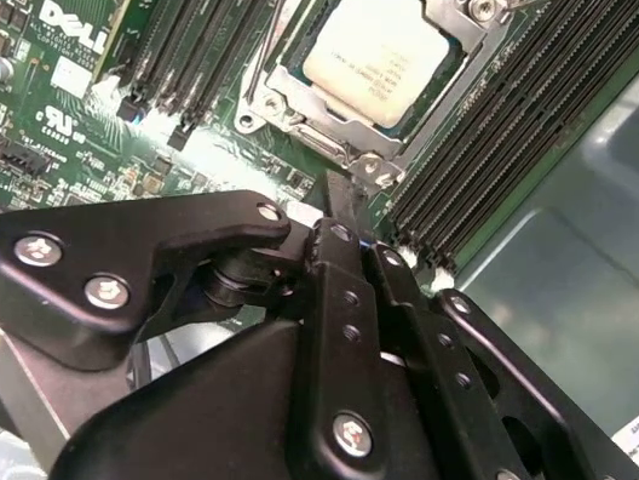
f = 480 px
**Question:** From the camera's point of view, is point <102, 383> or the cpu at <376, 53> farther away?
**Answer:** The cpu at <376, 53>.

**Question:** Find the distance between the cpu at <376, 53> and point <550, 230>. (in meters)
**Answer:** ~0.098 m.

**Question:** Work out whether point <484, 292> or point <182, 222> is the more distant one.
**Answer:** Point <484, 292>.

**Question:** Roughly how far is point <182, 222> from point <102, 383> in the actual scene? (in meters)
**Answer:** ~0.035 m.

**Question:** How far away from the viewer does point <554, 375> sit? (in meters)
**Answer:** ~0.160 m.

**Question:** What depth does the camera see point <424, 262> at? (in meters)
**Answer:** ~0.210 m.

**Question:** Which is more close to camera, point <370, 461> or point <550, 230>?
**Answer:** Point <370, 461>.

